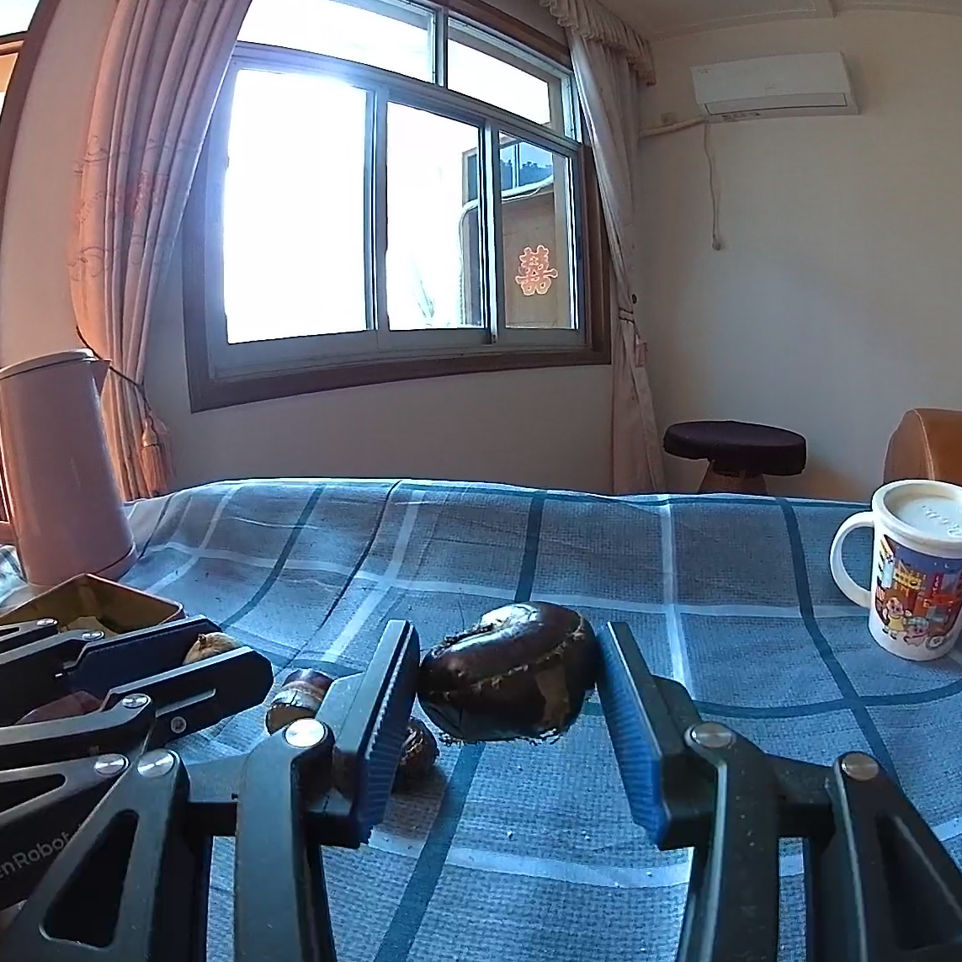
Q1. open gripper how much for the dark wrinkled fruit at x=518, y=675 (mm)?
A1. Roughly 39 millimetres.

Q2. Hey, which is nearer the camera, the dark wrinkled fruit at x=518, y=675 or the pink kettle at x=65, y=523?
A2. Going with the dark wrinkled fruit.

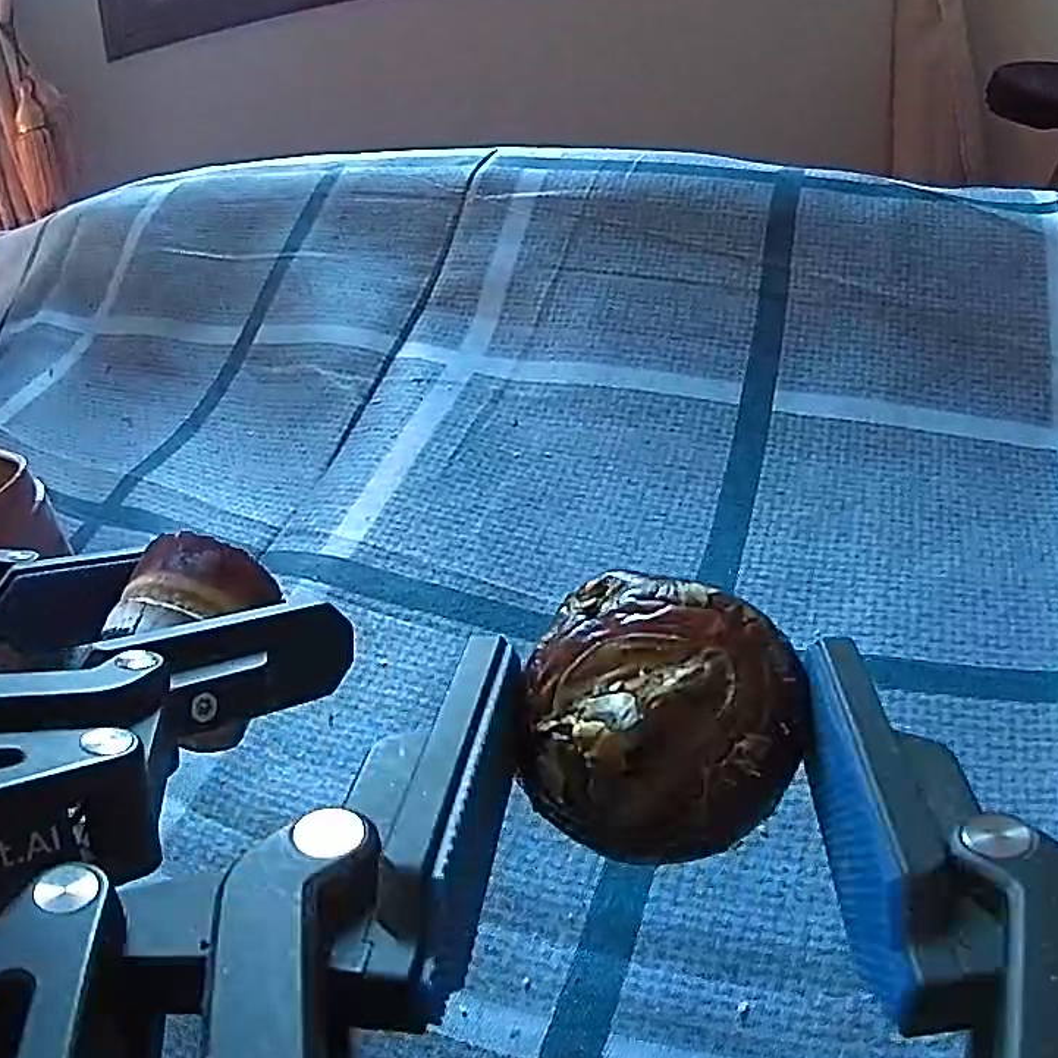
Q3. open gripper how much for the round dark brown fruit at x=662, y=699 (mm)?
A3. Roughly 36 millimetres.

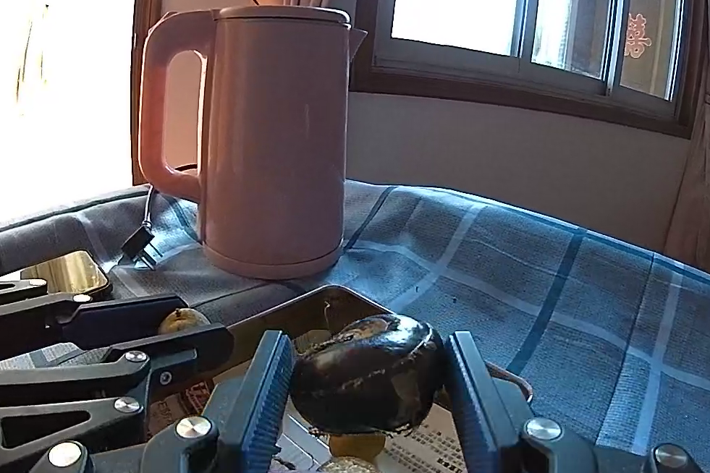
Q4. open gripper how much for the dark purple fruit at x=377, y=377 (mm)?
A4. Roughly 38 millimetres.

